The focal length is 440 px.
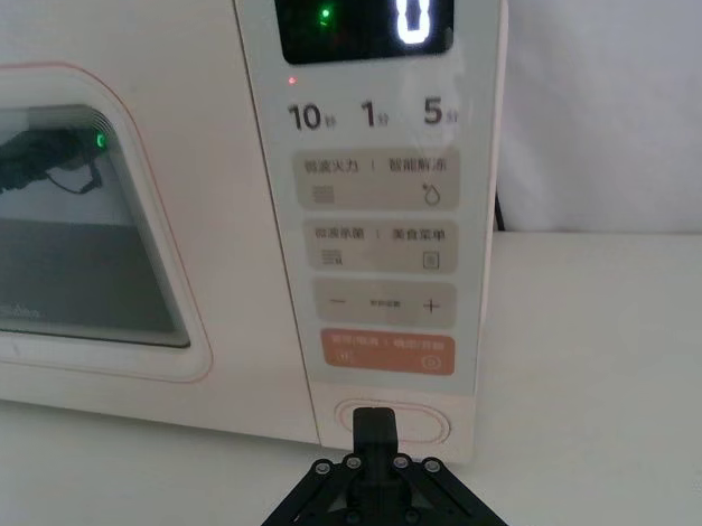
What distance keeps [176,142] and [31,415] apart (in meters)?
0.25

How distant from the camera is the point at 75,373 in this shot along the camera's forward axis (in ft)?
0.85

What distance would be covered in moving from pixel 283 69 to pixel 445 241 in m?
0.08

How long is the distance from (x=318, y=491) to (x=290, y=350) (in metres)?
0.09

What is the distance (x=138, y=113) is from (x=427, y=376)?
0.16 metres

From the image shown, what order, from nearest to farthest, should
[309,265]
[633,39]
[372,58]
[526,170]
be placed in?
[372,58], [309,265], [633,39], [526,170]

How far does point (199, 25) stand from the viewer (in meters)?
0.14

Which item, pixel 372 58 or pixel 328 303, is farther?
pixel 328 303

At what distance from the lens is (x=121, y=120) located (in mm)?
165

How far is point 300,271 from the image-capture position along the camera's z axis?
7.15 inches

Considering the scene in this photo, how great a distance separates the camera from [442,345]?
0.19 metres

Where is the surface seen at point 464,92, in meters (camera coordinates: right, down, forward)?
(0.034, -0.052, 0.134)

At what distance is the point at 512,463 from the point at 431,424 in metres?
0.07

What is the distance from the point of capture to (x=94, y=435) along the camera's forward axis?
11.01 inches

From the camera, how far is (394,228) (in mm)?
162

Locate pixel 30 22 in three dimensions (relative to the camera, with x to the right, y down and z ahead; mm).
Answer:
(-111, -83, 153)

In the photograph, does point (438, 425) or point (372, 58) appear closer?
point (372, 58)

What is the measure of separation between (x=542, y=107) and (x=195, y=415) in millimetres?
378

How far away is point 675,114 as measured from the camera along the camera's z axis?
376 millimetres

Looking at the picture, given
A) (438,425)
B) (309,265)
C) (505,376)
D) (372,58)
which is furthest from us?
(505,376)

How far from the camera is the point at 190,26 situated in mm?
141

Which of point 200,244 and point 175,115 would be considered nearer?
point 175,115

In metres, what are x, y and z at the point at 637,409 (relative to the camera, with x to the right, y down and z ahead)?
(0.173, 0.088, 0.262)
